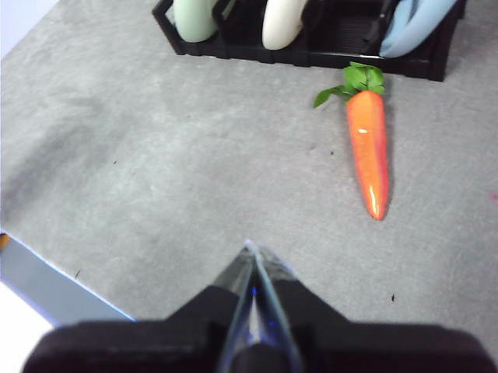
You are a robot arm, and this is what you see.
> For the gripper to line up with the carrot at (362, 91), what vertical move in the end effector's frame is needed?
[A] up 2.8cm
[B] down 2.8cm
A
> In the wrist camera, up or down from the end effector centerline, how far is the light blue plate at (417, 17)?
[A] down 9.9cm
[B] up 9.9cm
B
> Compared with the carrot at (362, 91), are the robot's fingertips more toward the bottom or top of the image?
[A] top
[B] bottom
B
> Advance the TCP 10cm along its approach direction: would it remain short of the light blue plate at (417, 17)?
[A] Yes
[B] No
A
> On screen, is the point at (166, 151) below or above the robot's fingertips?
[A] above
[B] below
A
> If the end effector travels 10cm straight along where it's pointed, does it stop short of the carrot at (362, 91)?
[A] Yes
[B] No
A
